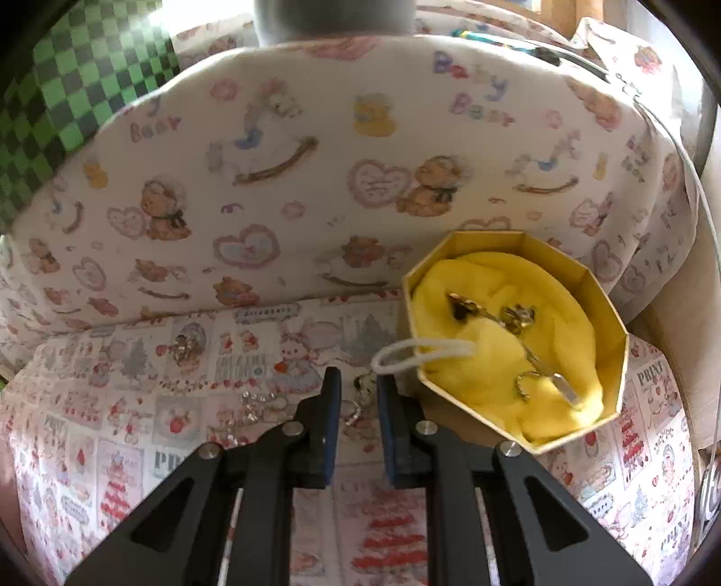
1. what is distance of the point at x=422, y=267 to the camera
The camera is 13.0 centimetres from the point at x=422, y=267.
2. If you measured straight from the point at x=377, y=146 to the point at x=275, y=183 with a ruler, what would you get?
About 4.6 centimetres.
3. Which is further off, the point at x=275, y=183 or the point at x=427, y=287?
That would be the point at x=427, y=287.
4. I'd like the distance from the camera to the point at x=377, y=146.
9.7 centimetres from the camera.
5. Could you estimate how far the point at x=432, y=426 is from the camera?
It's 7.6 centimetres away.
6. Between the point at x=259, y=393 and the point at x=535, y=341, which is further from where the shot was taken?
That's the point at x=259, y=393.
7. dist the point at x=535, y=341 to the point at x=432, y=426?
~7.5 centimetres
